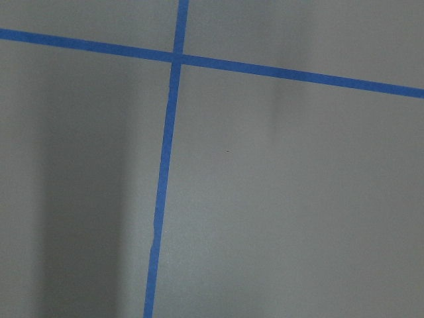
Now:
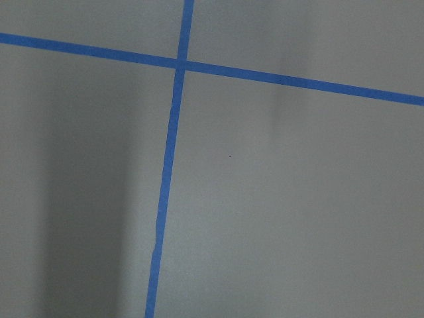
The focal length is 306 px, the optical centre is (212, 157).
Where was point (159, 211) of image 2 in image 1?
[157, 206]
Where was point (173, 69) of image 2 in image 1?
[169, 63]
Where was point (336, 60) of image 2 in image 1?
[335, 52]
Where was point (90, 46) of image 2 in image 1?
[84, 40]
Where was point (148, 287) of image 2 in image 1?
[146, 283]
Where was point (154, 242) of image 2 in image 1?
[152, 237]
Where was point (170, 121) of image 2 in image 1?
[167, 116]
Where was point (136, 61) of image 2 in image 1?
[132, 56]
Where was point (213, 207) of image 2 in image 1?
[211, 202]
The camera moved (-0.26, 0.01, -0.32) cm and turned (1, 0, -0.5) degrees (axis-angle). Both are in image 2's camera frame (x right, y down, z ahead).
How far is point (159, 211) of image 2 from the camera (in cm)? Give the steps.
In image 1: (157, 206)
Lens distortion: small
With the camera's turn undone = (157, 206) rotated by (-1, 0, 0.5) degrees = (156, 211)
Disparity in x = 156 - 159 = -3 px, too small to triangulate
Estimated depth ≈ 33.7 cm
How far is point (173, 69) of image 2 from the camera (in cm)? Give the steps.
In image 1: (169, 63)
Lens distortion: small
With the camera's turn undone = (169, 63) rotated by (-1, 0, 0.5) degrees = (170, 68)
Disparity in x = 170 - 173 = -3 px, too small to triangulate
Estimated depth ≈ 32.4 cm
